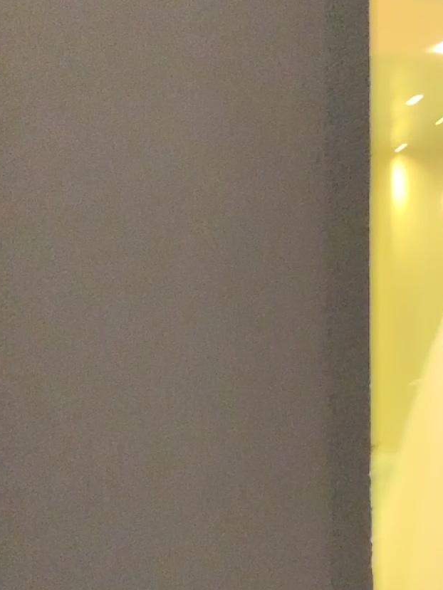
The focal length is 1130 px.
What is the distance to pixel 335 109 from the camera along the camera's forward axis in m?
2.42

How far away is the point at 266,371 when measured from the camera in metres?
2.27

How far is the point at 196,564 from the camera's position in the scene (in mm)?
2138

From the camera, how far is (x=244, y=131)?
2240 mm

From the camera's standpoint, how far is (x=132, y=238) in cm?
205

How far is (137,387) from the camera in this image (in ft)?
6.73

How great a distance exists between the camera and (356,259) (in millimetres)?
2460

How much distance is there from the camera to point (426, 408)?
427 cm

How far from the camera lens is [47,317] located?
1.92 metres
